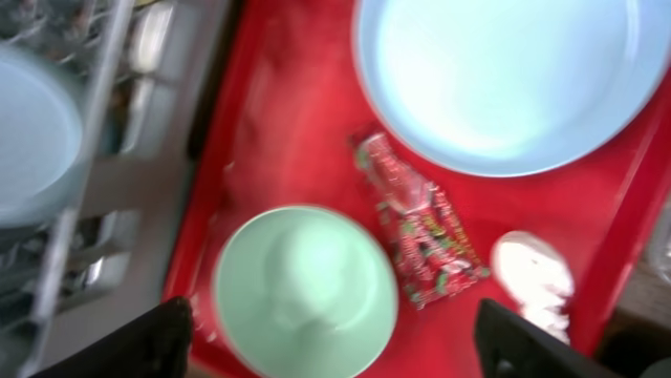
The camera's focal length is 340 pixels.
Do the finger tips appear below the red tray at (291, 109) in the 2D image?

Yes.

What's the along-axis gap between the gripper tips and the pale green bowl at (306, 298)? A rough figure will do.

Roughly 13 centimetres ahead of the tips.

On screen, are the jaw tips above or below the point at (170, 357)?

The jaw tips appear above the point at (170, 357) in the photo.

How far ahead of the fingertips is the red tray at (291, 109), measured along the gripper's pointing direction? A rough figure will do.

19 centimetres along the approach axis.

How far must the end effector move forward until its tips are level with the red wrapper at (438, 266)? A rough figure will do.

13 centimetres forward.

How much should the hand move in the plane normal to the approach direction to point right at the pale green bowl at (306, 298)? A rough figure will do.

Go 2 centimetres left and 12 centimetres down.

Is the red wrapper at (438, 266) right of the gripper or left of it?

right

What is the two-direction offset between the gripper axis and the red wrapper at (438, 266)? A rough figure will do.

You'd move 8 centimetres right and 8 centimetres down.

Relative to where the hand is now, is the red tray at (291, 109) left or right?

Easy: left.

